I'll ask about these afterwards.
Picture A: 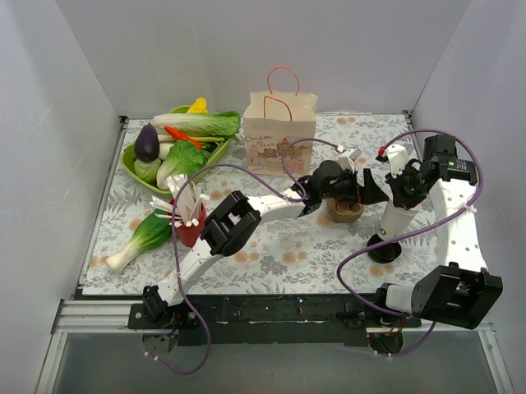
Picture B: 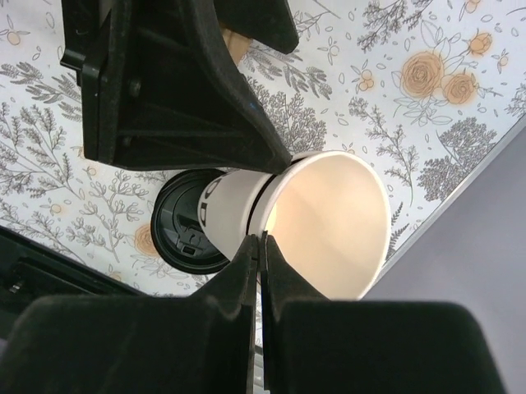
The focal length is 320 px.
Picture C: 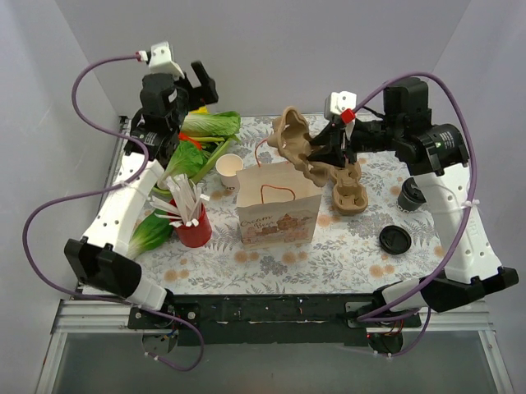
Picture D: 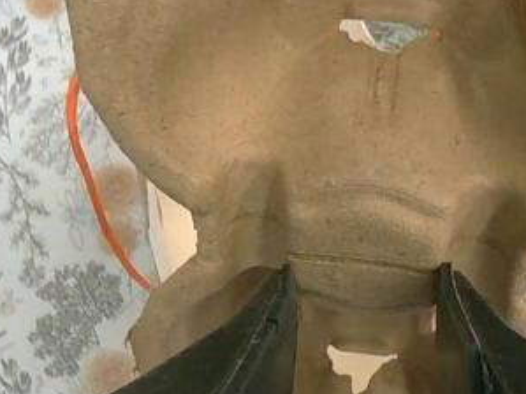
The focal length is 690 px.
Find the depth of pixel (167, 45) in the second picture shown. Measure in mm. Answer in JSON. {"answer_mm": 90}
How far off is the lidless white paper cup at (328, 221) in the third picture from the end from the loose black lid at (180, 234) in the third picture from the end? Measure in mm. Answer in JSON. {"answer_mm": 149}
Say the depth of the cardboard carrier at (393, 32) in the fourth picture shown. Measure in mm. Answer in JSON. {"answer_mm": 155}
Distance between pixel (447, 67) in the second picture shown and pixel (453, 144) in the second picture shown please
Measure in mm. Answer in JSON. {"answer_mm": 74}
